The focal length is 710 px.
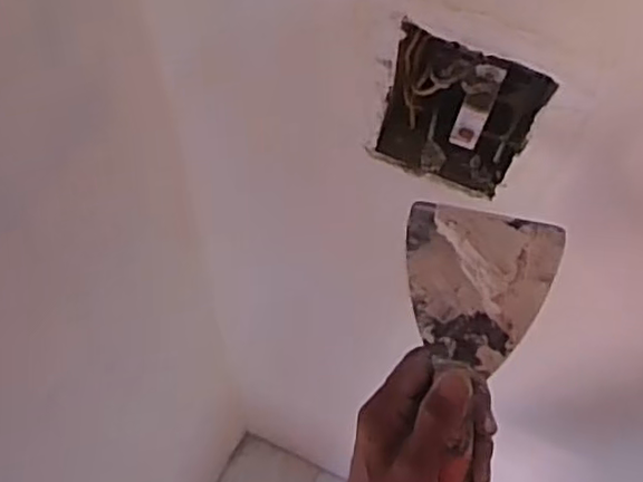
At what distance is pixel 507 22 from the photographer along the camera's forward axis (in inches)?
15.44

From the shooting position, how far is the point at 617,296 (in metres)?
0.68

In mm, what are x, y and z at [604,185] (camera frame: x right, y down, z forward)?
(187, -36, 488)

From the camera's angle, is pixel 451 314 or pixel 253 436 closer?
pixel 451 314

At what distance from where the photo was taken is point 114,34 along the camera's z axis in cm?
48.0

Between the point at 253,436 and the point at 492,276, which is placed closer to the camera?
the point at 492,276

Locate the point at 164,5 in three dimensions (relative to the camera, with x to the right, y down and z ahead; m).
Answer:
(-0.109, -0.164, 0.494)

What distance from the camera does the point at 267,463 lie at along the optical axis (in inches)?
88.63

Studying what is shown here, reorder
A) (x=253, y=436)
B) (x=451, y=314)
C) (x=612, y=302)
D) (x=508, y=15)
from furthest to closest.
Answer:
(x=253, y=436), (x=612, y=302), (x=451, y=314), (x=508, y=15)

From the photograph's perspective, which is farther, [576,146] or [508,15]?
[576,146]

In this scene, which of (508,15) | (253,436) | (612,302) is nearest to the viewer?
(508,15)

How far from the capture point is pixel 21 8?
41.3 cm

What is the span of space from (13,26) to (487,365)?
1.135 ft

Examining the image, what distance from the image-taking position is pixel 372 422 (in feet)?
1.37

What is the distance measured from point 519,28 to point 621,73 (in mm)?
59

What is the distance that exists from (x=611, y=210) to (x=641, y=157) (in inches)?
3.06

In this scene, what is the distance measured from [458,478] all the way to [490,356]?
0.07m

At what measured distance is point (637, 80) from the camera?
0.39m

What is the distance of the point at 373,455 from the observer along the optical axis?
412 millimetres

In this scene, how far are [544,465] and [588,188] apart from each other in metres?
0.93

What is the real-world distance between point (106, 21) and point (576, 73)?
294mm

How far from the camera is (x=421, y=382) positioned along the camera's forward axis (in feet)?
1.40

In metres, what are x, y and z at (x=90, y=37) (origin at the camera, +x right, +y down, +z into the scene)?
(-0.153, -0.135, 0.468)
